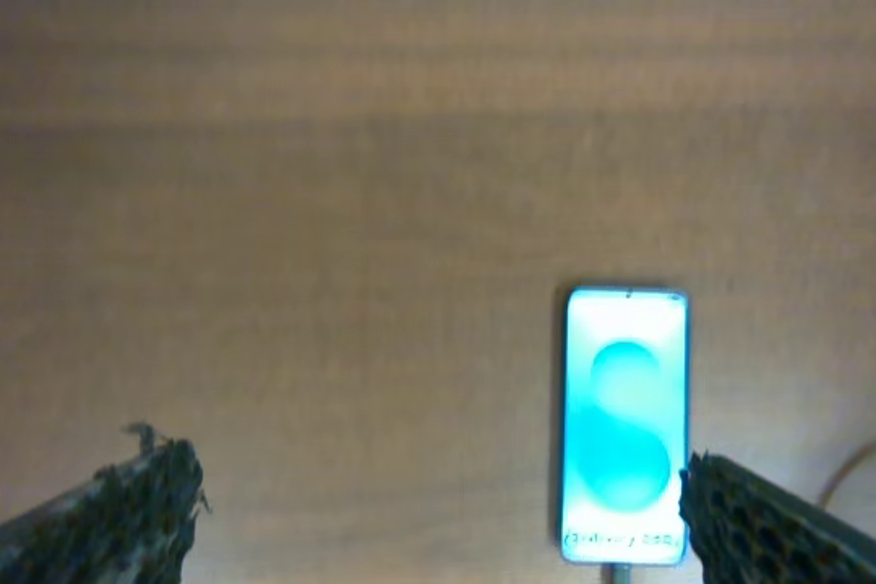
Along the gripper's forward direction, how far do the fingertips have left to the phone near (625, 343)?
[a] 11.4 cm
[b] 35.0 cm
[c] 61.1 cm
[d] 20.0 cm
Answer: d
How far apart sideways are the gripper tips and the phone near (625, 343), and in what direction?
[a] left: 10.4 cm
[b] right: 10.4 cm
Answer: b
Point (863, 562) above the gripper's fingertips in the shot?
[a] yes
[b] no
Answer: b
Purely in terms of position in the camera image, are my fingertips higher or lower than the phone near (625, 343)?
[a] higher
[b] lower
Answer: b
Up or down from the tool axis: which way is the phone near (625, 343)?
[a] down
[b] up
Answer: a
